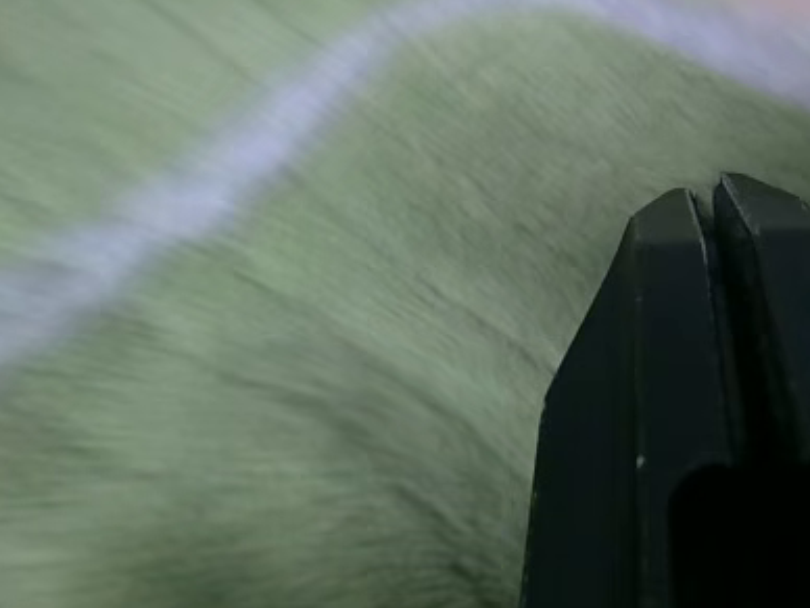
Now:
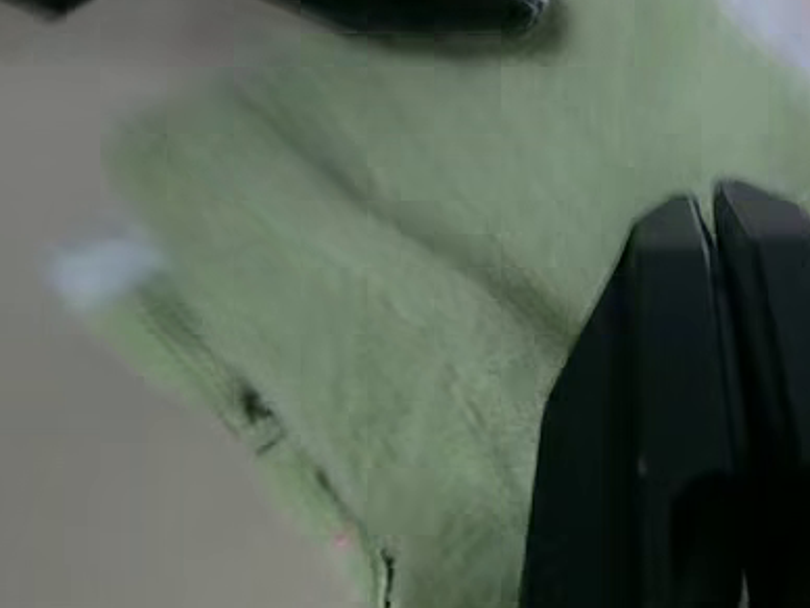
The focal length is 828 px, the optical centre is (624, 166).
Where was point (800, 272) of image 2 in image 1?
on the gripper
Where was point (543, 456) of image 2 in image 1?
on the gripper
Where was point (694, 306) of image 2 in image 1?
on the gripper
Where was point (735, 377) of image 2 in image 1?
on the gripper
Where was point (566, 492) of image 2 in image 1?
on the gripper
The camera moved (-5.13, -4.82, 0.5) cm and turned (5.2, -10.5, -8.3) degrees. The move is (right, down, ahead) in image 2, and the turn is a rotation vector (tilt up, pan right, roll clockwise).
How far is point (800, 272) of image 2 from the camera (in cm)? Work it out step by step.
In image 1: it moves with the camera, so can't triangulate
Depth: about 7.2 cm
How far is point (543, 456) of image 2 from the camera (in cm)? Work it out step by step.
In image 1: it moves with the camera, so can't triangulate
Depth: about 6.2 cm
